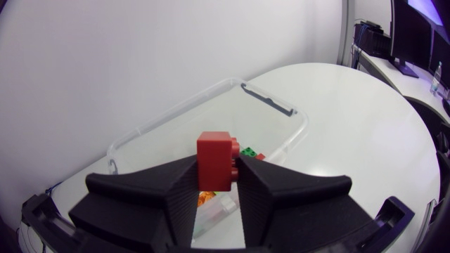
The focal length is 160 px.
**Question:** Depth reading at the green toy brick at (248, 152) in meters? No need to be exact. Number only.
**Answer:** 0.35

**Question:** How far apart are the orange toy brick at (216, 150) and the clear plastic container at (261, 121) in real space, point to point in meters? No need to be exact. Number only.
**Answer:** 0.24

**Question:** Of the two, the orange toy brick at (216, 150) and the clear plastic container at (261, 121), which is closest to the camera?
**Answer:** orange toy brick

